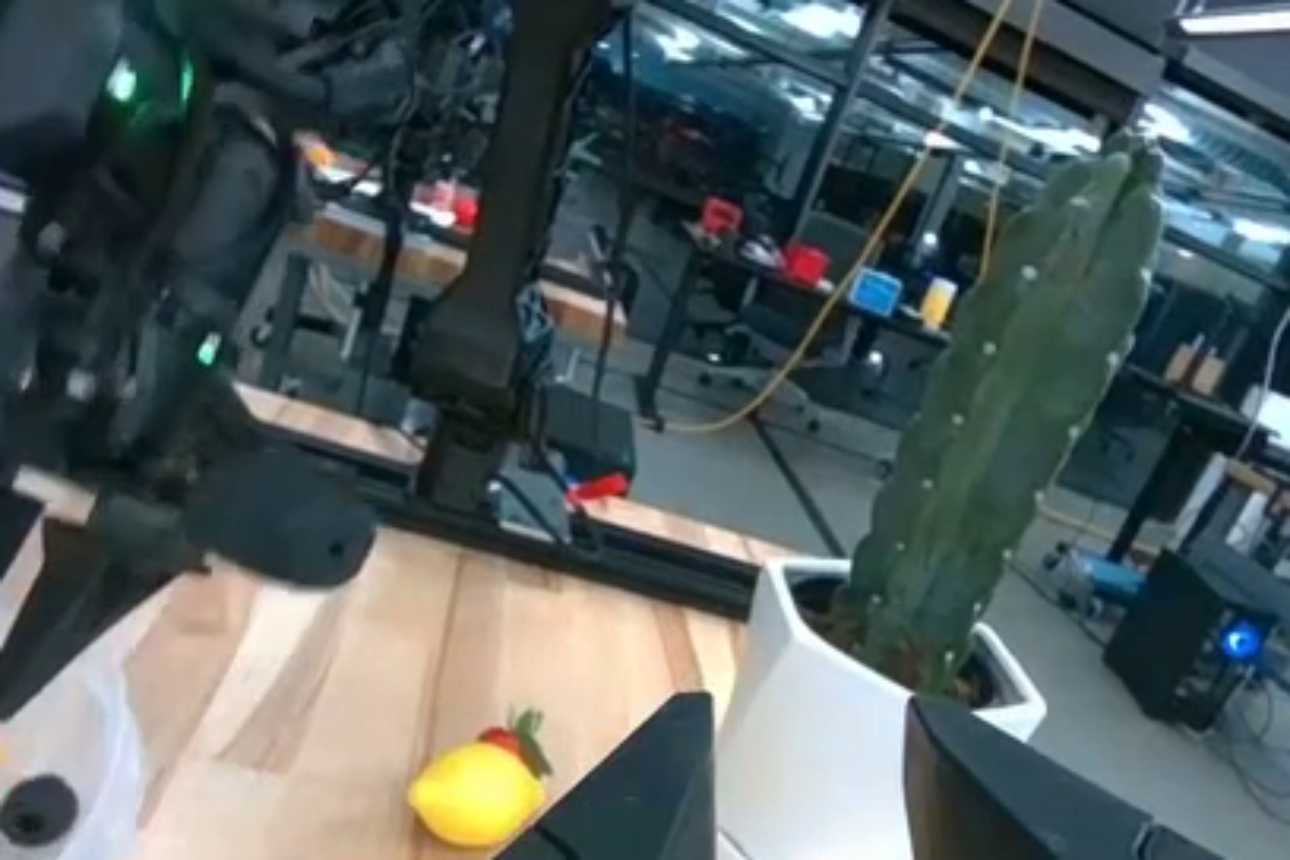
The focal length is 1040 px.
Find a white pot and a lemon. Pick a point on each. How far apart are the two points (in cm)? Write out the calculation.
White pot: at (810, 750), depth ≈ 44.7 cm
Lemon: at (479, 792), depth ≈ 43.2 cm
Difference in the image plane ≈ 14.1 cm
Depth difference = 44.7 − 43.2 = 1.5 cm
Total distance = √(difference in the image plane² + depth difference²) = √(14.1² + 1.5²) = 14.2 cm
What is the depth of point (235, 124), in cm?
30.6
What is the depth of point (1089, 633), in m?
4.04
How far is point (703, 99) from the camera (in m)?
4.30
